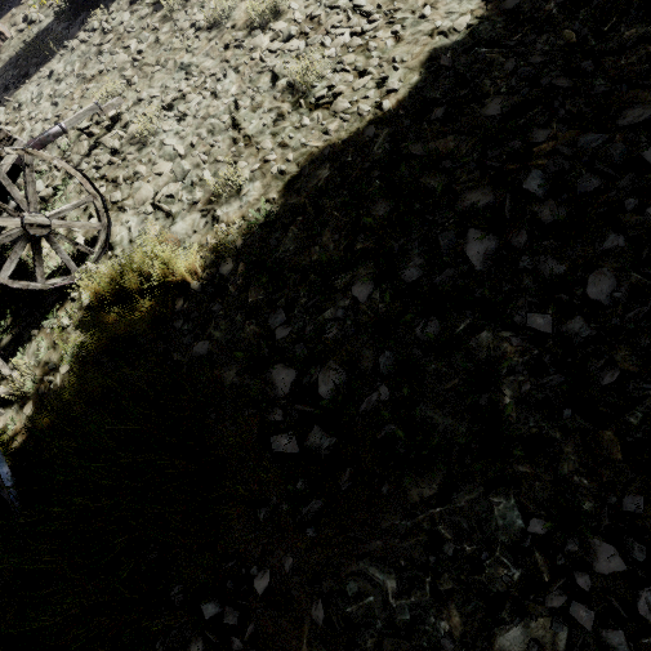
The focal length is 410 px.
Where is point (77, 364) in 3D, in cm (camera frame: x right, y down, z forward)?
(-202, 34, 353)

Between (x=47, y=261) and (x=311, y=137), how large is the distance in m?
3.05

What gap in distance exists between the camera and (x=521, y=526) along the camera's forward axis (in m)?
1.92

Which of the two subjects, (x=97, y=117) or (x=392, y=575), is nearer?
(x=392, y=575)

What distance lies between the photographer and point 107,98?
5384mm

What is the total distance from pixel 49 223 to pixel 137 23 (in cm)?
380

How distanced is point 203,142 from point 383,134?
6.43 feet

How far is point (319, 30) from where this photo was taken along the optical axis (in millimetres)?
4379

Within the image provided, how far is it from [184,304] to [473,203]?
2394 mm

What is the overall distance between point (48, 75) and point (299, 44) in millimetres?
4375

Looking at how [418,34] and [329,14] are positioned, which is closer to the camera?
[418,34]

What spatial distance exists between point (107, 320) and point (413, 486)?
2867mm

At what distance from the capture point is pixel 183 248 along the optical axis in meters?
3.87

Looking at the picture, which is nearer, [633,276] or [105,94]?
[633,276]

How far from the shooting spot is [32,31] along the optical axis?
22.5 feet

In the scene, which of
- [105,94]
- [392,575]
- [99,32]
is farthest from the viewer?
[99,32]

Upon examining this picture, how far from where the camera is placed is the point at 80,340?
3928 mm

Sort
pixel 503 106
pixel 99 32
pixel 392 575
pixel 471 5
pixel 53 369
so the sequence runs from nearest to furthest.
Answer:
1. pixel 392 575
2. pixel 503 106
3. pixel 471 5
4. pixel 53 369
5. pixel 99 32

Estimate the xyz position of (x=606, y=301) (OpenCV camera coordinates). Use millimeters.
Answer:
(1555, -129, 2196)

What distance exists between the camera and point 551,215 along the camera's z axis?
98.3 inches

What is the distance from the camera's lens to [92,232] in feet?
14.9

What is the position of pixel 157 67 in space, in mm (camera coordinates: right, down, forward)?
(-1965, -3029, 5338)

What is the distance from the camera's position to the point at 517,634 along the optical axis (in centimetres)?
175
